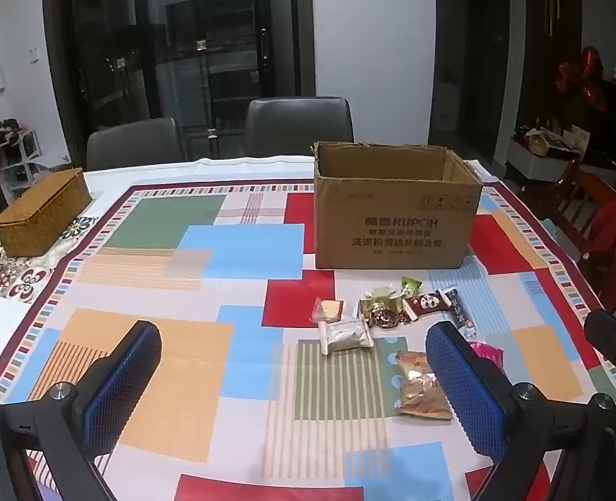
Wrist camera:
Prompt: Who's closer to the camera, the spot at pixel (465, 42) or the woven lidded basket at (42, 211)?
Response: Should be the woven lidded basket at (42, 211).

Prompt: I'd like the distance from the camera to the spot at pixel (177, 73).
Response: Its depth is about 142.2 centimetres.

Prompt: Quick one: depth of the spot at pixel (332, 347)?
Response: It's about 35.4 centimetres away.

Prompt: Camera distance of the spot at pixel (458, 484)?
Response: Close to 22.4 centimetres.

Prompt: How far is the spot at pixel (495, 129) from me, looking through this camera?
Response: It's about 247.0 centimetres away.

Prompt: Determine whether the spot at pixel (338, 216) is positioned at a distance of less than 20 centimetres from the camera. Answer yes or no.
Response: no

Prompt: Tell me how far it is between the spot at pixel (338, 216) and the woven lidded basket at (42, 211).
Response: Best guess: 60.2 centimetres.

